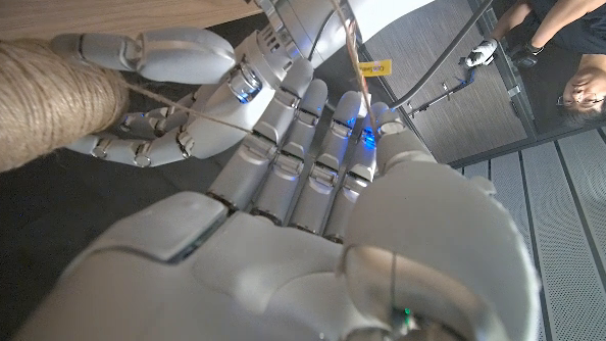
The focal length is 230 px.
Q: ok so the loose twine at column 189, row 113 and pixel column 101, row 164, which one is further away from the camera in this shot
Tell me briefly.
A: pixel column 101, row 164
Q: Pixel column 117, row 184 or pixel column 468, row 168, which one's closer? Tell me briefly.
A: Closer: pixel column 117, row 184
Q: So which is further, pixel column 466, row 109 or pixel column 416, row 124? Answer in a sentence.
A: Pixel column 416, row 124 is the farther one.
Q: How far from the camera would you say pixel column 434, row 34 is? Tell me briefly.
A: 1.68 metres or so.
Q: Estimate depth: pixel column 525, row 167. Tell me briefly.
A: 1.55 metres from the camera.
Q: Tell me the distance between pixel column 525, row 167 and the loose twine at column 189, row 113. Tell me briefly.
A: roughly 2.17 metres
